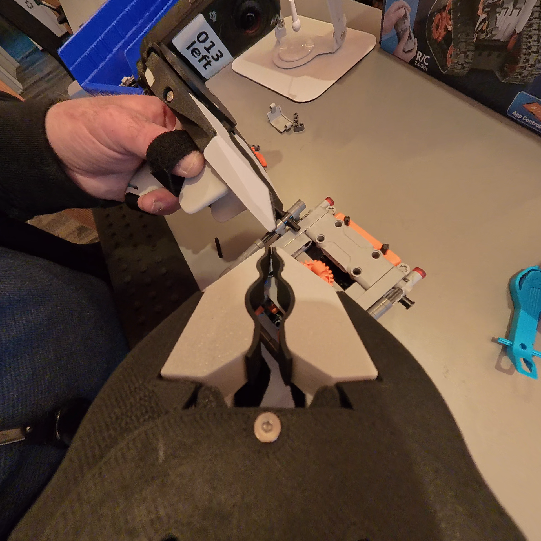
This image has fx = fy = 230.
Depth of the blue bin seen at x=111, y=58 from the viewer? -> 48.7 cm.
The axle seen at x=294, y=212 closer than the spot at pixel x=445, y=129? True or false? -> True.
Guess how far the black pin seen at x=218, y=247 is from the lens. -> 29.8 cm.
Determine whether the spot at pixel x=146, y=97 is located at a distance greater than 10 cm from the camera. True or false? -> True.
